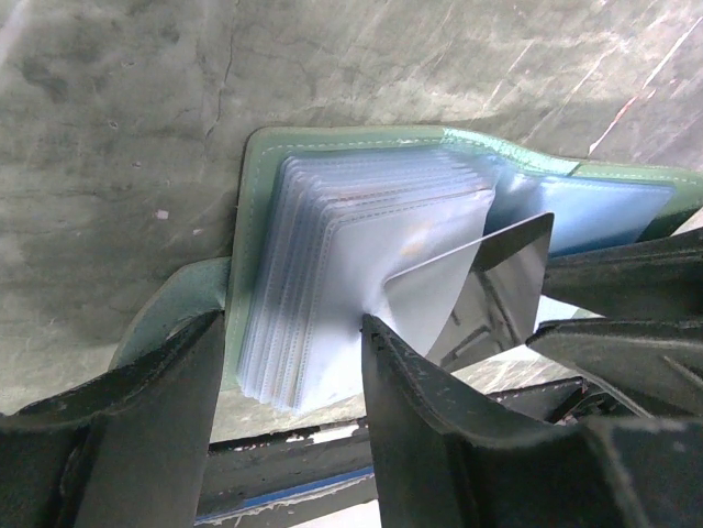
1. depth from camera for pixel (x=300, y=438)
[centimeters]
24.1 centimeters
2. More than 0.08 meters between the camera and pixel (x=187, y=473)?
yes
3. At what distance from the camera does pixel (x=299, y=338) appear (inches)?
5.4 inches
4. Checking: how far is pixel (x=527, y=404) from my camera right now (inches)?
15.7 inches
